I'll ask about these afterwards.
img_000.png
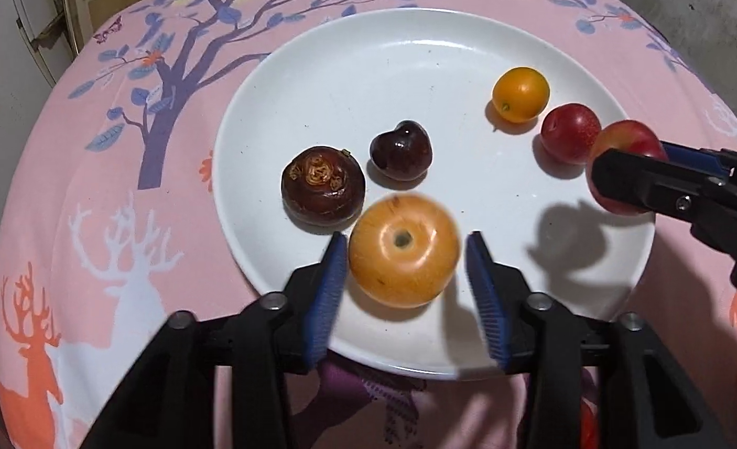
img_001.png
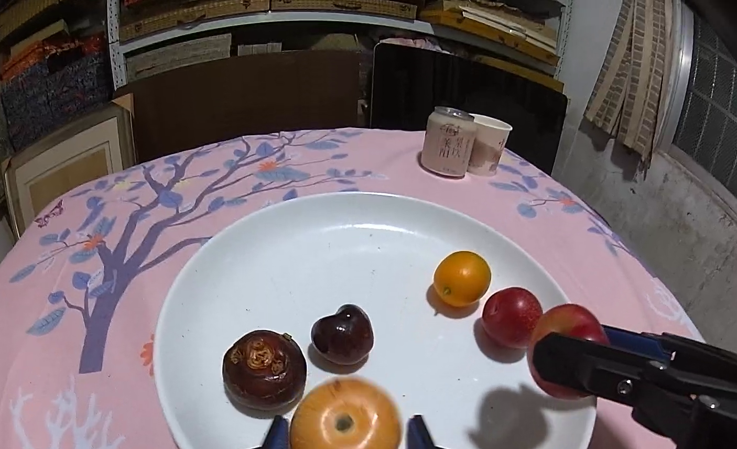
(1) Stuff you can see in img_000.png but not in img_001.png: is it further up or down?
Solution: down
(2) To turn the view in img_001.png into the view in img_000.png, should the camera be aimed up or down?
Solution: down
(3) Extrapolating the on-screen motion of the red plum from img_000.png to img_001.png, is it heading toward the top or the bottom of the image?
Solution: the bottom
